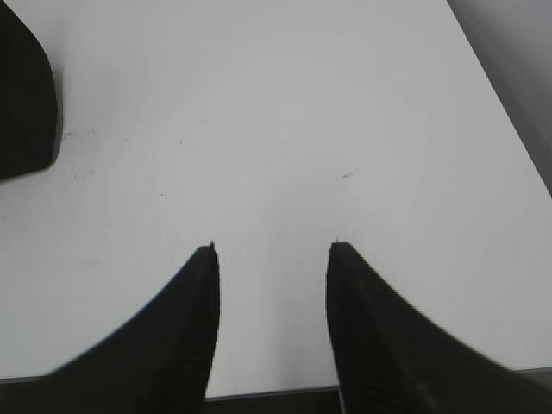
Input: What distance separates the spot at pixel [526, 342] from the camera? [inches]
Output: 12.2
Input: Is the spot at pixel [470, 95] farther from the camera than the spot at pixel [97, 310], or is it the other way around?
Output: spot at pixel [470, 95]
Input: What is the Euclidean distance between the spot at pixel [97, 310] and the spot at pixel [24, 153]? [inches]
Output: 6.6
